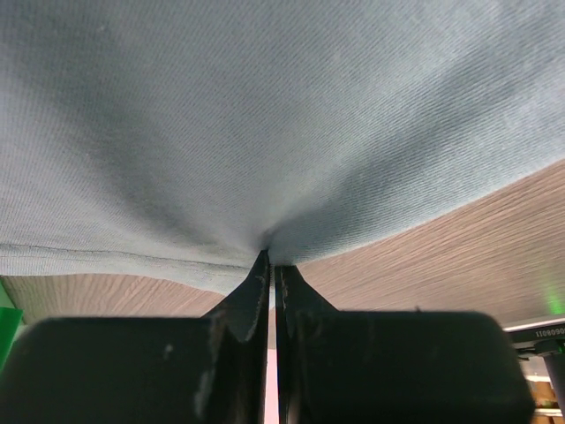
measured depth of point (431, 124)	7.8 cm
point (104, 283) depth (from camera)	19.4 cm
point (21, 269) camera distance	13.6 cm
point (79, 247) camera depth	13.4 cm
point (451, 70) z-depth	6.7 cm
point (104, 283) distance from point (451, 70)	19.6 cm
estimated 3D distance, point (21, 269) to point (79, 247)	2.6 cm
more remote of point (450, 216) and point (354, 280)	point (354, 280)
